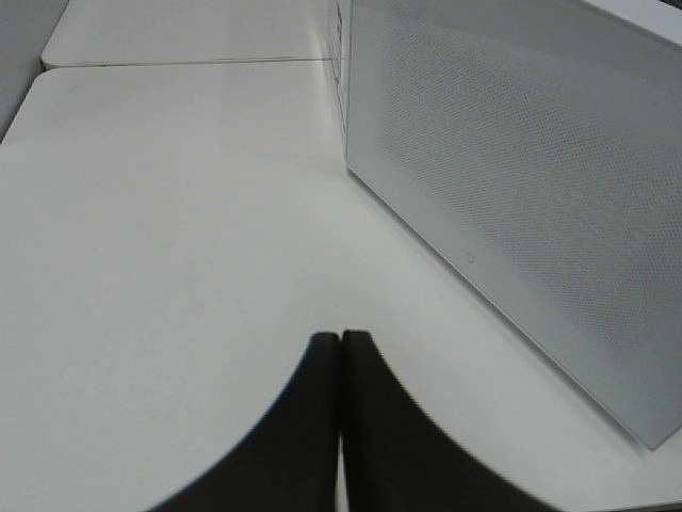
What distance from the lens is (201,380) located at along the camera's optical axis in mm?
379

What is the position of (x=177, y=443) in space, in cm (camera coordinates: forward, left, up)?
(34.8, 10.6, -13.8)

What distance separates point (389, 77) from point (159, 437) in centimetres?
31.2

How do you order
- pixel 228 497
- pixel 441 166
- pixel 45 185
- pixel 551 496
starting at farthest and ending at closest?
pixel 45 185 > pixel 441 166 > pixel 551 496 > pixel 228 497

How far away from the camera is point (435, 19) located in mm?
352

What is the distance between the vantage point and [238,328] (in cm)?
40.9

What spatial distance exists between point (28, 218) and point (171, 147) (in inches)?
5.92

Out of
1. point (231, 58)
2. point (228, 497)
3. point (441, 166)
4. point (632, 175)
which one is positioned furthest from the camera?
point (231, 58)

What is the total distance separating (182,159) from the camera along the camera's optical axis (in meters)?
0.549

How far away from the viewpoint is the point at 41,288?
0.436 meters

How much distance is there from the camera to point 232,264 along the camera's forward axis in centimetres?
45.3

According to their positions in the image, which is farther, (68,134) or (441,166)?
(68,134)

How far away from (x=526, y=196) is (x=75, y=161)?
0.446 m

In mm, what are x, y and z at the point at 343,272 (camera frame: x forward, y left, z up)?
(447, -4, -34)

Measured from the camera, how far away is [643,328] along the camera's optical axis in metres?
0.307

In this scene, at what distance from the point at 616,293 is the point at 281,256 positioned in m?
0.259

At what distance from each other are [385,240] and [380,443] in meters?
0.400

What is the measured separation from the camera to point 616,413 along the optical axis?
356 mm

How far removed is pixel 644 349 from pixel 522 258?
0.303ft

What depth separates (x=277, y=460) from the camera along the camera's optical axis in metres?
0.070

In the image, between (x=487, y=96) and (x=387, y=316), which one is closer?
(x=487, y=96)

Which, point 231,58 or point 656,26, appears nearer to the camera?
point 656,26

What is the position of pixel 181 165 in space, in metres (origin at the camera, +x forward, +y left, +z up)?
(0.542, 0.162, 0.069)
